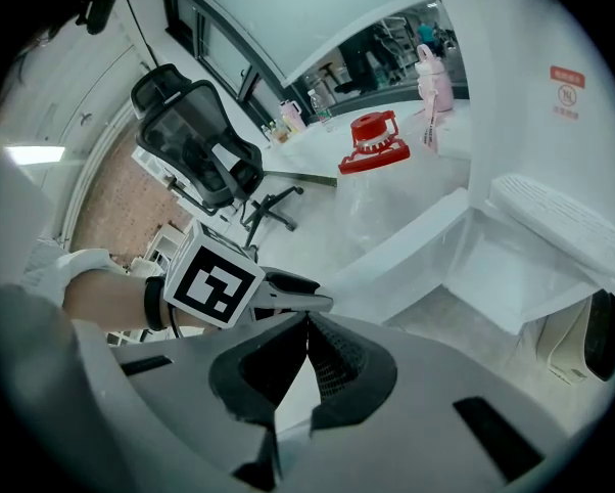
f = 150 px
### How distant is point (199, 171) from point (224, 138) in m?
0.23 m

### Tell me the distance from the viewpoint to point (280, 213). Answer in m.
1.29 m

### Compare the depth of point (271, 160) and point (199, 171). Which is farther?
point (271, 160)

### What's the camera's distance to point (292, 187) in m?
1.24 m

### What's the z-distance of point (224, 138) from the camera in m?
0.71 m

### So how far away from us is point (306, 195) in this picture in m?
1.21 m

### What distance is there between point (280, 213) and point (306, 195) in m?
0.28 m

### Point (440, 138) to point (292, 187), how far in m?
1.09 m

